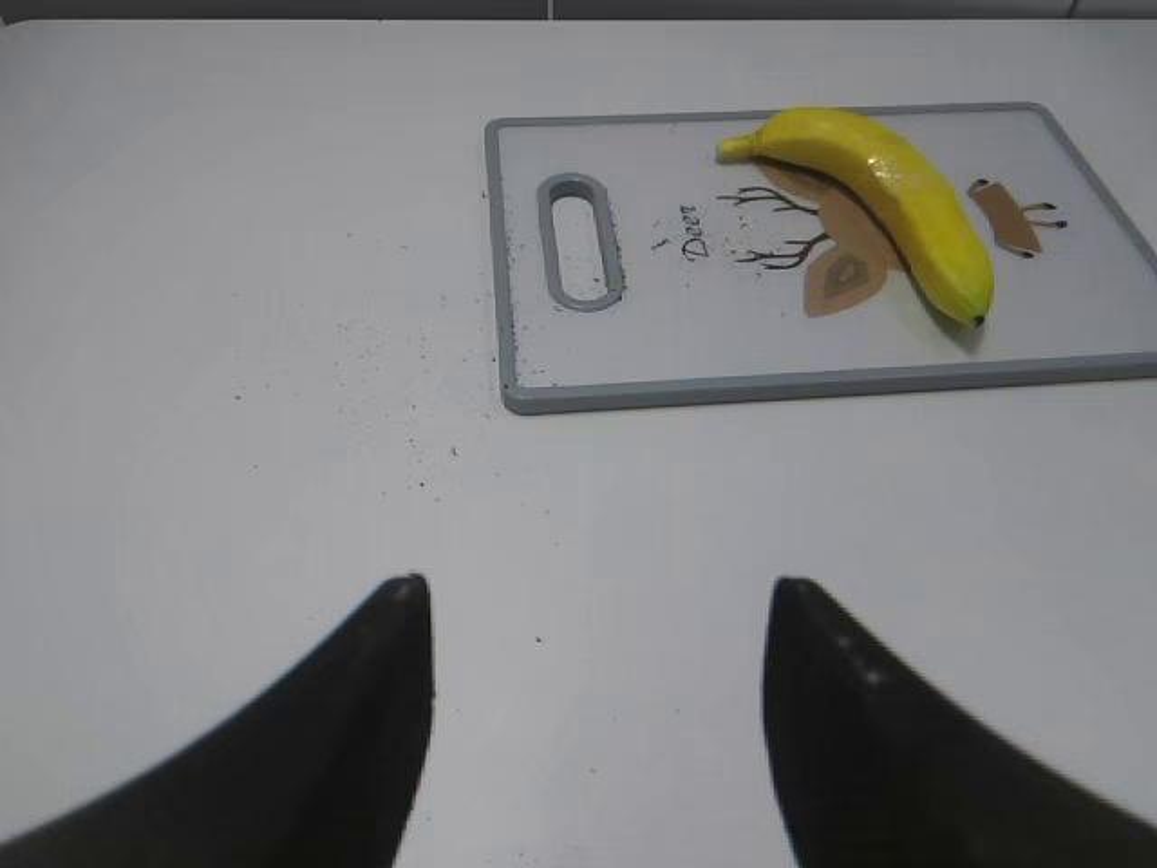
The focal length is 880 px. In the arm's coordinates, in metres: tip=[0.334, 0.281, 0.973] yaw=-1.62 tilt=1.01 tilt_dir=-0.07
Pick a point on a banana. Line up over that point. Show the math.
Banana: pixel (837, 143)
Spot straight below the gripper: below the image
Offset right in the image ≈ 0.142 m
Offset up in the image ≈ 0.368 m
Image right, in the arm's axes = (cos(yaw), sin(yaw)) = (cos(-1.62), sin(-1.62)) = (-0.049, -0.999)
Image up, in the arm's axes = (-sin(yaw), cos(yaw)) = (0.999, -0.049)
Move = offset right × image right + offset up × image up = 0.142 × (-0.049, -0.999) + 0.368 × (0.999, -0.049) = (0.361, -0.160) m
Goal = tip + move = (0.334, 0.281) + (0.361, -0.160) = (0.695, 0.121) m
Length of the move = √(0.361² + (-0.160)²) = 0.395 m
Lined up before the move (within 0.02 m)? 0.395 ≥ 0.02, so no
